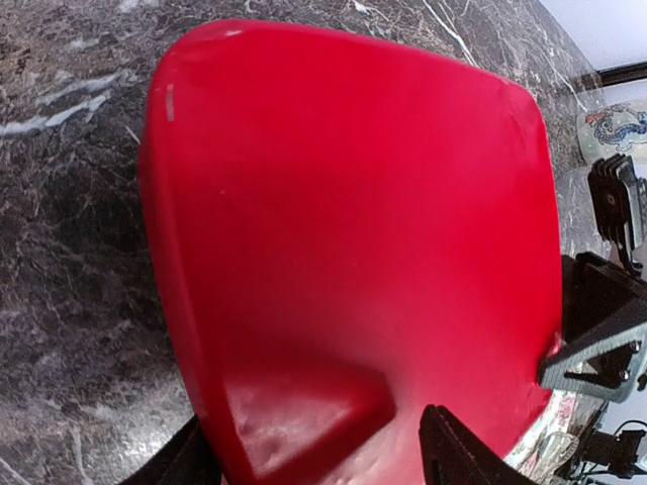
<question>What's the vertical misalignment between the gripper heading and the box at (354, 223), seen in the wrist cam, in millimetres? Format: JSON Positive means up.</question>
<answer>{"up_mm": 55}</answer>
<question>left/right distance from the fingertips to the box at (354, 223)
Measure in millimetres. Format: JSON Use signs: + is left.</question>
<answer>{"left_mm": -8}</answer>
